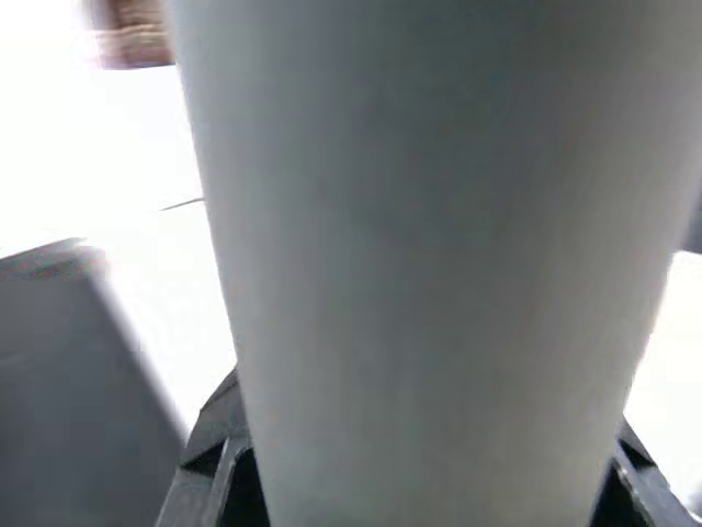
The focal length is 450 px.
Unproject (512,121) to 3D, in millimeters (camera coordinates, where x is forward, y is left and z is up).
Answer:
(38, -14, 12)

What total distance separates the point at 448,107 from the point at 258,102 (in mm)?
17

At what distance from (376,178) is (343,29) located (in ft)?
0.042

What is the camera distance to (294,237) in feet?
0.148

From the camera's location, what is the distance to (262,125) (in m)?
0.041

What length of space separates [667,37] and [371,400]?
44mm

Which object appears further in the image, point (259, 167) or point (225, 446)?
point (225, 446)

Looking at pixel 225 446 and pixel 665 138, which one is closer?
pixel 665 138

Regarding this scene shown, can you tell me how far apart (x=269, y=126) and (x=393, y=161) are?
0.012 meters

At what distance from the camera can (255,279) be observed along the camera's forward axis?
0.163 ft

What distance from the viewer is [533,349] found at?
47mm

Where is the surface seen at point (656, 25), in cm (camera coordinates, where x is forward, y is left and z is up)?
(3.6, -2.5, 1.9)

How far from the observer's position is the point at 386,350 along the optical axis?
0.158ft

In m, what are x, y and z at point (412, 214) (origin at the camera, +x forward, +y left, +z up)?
(0.042, -0.006, 0.004)

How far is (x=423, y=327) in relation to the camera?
0.047 meters

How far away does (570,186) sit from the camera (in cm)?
4.0

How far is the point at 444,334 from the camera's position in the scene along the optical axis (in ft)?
0.153

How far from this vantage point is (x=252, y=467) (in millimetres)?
65

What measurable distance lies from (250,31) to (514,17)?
0.072 ft

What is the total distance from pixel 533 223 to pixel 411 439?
2.9 centimetres

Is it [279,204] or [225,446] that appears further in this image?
[225,446]
